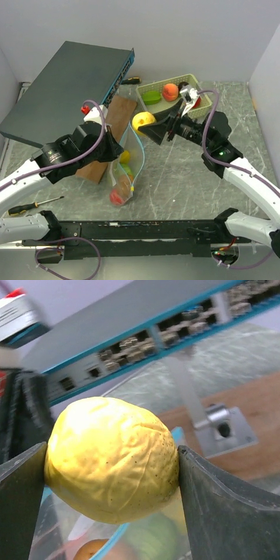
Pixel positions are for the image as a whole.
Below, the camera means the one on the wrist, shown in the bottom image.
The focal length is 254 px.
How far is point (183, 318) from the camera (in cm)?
24.3
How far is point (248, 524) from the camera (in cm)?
6.4
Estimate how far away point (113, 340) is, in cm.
25.7
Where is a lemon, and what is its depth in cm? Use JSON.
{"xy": [112, 458], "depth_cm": 11.4}
